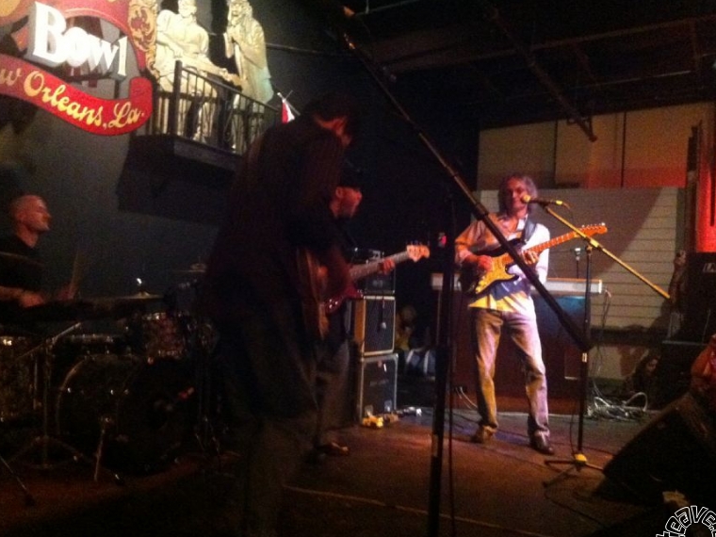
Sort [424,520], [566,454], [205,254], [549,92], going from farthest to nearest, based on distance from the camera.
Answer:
1. [549,92]
2. [205,254]
3. [566,454]
4. [424,520]

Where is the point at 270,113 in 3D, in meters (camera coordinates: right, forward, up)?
(-0.89, 7.07, 1.57)

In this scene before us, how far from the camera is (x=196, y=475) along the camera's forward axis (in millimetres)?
3834

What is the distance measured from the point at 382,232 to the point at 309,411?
23.6 feet

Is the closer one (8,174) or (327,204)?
(327,204)

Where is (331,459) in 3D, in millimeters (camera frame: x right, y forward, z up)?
(-168, 4306, -1188)

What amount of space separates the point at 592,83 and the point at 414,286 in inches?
141

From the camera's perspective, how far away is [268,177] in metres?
2.40

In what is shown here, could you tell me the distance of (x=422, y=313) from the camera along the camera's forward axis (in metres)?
9.83

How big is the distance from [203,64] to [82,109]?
1.61 m

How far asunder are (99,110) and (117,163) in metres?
0.65

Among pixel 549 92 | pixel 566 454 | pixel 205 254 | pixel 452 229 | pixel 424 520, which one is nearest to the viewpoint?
pixel 452 229

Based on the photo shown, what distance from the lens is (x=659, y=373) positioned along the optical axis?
680 cm

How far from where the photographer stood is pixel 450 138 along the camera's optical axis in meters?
10.3

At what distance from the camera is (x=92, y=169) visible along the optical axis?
542 cm

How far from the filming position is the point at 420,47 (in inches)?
312

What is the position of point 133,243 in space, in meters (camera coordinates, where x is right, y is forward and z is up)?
(-1.88, 5.78, 0.21)

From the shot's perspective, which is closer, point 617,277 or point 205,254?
point 205,254

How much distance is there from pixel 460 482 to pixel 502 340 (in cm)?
292

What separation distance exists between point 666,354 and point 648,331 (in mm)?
2419

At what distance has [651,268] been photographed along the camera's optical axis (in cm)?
924

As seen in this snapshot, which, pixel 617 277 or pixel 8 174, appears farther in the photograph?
pixel 617 277

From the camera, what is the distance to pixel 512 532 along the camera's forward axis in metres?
3.04
